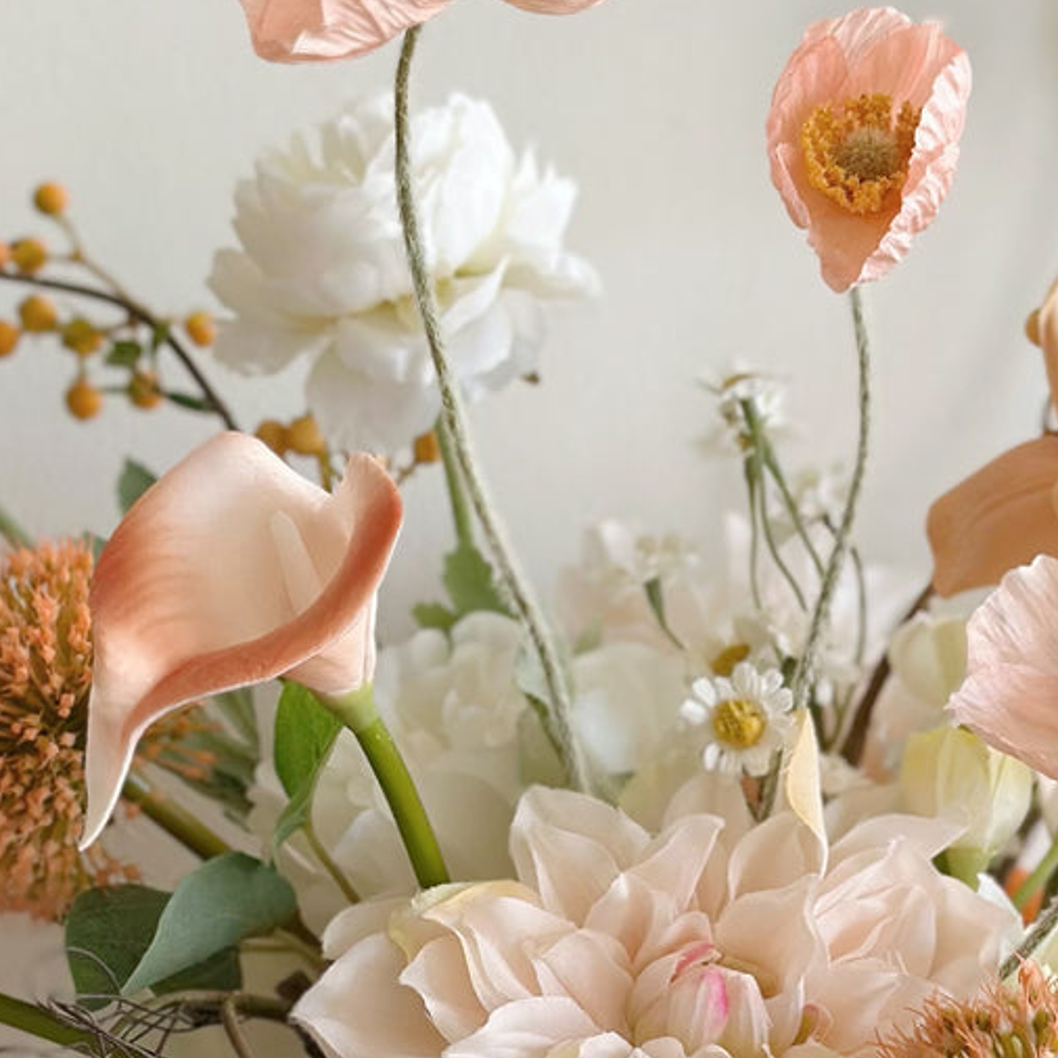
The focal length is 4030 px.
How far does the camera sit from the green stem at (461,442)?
approximately 92.8 cm
